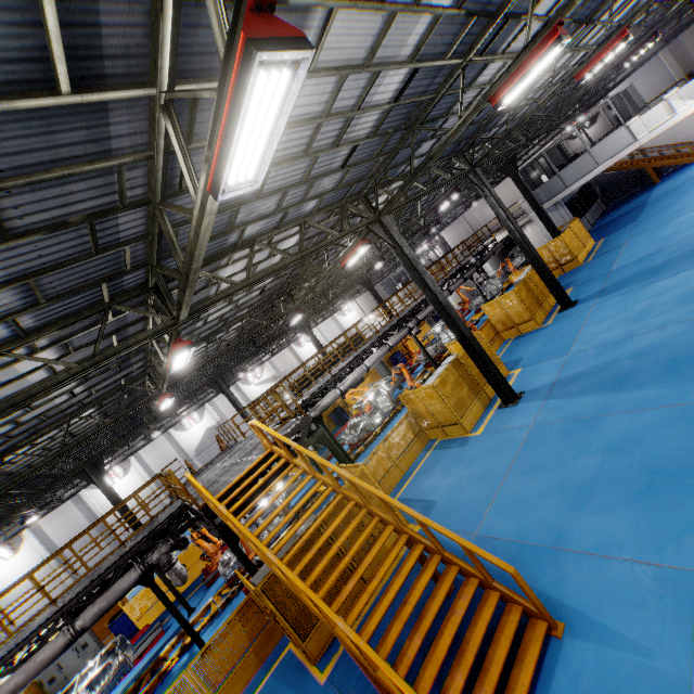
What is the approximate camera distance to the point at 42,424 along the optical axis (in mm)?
11555

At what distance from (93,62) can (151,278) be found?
454 centimetres

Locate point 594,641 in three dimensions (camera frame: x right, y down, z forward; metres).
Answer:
(3.56, 4.23, 4.98)

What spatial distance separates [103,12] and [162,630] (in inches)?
763

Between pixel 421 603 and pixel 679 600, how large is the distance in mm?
4515

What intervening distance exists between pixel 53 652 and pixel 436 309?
14.9m

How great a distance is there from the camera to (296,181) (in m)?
8.22

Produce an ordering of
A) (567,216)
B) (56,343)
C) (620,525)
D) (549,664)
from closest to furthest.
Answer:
(549,664)
(620,525)
(56,343)
(567,216)

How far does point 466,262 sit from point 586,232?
7958 mm

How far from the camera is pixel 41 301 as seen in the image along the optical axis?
5777mm

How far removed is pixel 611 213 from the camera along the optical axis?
28.9 m

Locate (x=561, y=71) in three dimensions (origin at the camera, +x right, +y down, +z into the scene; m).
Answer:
(9.69, -12.48, 15.70)

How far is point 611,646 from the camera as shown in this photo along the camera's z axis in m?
4.81

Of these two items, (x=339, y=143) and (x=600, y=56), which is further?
(x=600, y=56)

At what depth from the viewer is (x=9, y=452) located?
443 inches

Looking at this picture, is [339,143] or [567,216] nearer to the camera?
[339,143]

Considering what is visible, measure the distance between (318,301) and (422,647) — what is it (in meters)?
25.5

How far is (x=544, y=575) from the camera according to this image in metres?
6.27

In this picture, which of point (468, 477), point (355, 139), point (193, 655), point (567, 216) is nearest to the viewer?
point (355, 139)

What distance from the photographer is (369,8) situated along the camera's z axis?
15.9 ft

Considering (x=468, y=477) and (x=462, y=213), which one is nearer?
(x=468, y=477)

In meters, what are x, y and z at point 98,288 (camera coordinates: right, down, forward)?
(-4.79, -1.12, 6.68)

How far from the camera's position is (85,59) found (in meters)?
3.22
